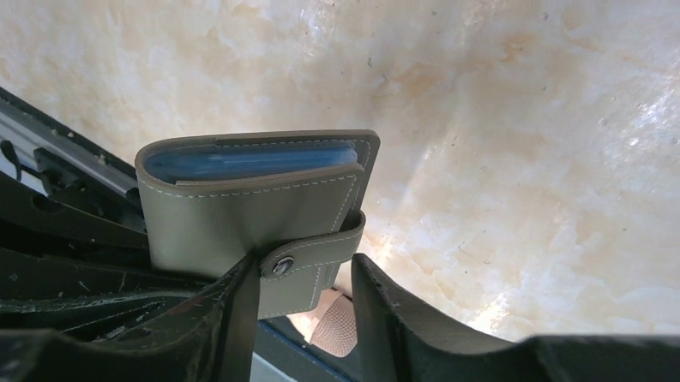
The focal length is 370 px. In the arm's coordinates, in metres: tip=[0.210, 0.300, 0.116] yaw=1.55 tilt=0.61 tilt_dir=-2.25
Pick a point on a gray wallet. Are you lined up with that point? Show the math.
Gray wallet: at (285, 216)
Going straight down, the gripper lands at: (306, 259)
Error right in the picture ≈ -0.001 m
Error up in the picture ≈ 0.026 m
Picture right, in the arm's axes = (cos(yaw), sin(yaw)) = (cos(1.55), sin(1.55)) = (0.021, 1.000)
Picture up, in the arm's axes = (-sin(yaw), cos(yaw)) = (-1.000, 0.021)
Move = error right * picture right + error up * picture up = -0.001 * (0.021, 1.000) + 0.026 * (-1.000, 0.021) = (-0.026, 0.000) m
Goal = tip + move = (0.210, 0.300) + (-0.026, 0.000) = (0.184, 0.300) m
Length of the move = sqrt((-0.026)^2 + 0.000^2) = 0.026 m
Lined up (within 0.02 m)? 0.026 >= 0.02, so no
